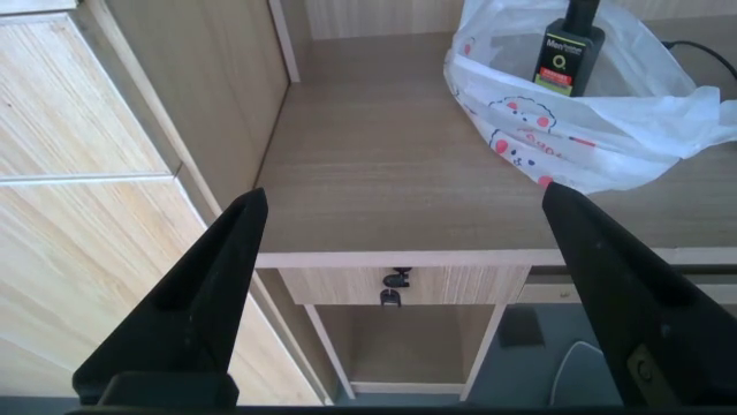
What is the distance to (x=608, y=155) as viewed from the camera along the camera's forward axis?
364 millimetres

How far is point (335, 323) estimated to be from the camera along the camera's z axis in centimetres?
69.6

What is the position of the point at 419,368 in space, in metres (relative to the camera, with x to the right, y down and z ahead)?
(0.112, 0.345, 0.845)

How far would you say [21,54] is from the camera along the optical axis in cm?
23.3

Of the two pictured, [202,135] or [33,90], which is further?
[202,135]

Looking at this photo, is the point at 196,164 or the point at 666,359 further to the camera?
the point at 196,164

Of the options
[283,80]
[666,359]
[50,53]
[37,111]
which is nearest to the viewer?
[666,359]

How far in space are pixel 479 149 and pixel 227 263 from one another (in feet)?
1.37

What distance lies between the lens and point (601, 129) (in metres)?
0.36

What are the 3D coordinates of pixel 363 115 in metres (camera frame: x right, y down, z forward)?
(-0.009, -0.137, 0.523)

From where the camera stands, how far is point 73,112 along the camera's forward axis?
10.45 inches

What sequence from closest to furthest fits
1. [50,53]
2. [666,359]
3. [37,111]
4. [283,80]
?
[666,359]
[50,53]
[37,111]
[283,80]

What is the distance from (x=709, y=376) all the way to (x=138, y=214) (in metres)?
0.40

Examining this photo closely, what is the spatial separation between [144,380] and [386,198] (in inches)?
14.56

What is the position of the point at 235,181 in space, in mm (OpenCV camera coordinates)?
(-145, -35, 405)

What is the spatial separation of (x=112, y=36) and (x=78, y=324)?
1.576ft

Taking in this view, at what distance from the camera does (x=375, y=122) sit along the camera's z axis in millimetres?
511

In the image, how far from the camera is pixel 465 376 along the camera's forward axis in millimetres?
812

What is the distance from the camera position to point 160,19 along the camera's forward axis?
0.913 feet

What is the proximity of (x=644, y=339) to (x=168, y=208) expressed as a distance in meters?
0.36

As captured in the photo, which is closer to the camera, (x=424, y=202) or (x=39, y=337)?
(x=424, y=202)

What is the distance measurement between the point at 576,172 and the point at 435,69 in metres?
0.29

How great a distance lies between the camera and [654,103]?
1.086 ft
